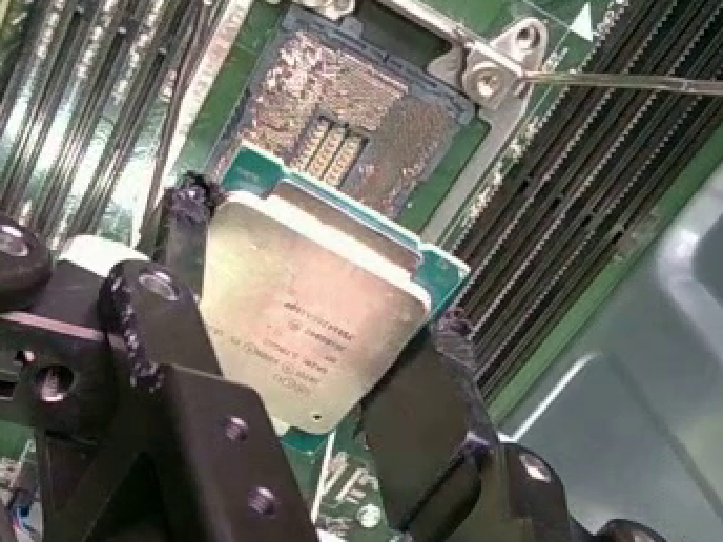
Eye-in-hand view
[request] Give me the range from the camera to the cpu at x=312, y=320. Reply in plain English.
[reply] Its depth is about 15.0 cm.
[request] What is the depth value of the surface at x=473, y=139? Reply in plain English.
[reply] That's 21.5 cm.
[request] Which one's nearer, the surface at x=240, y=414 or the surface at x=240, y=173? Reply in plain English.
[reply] It's the surface at x=240, y=414.
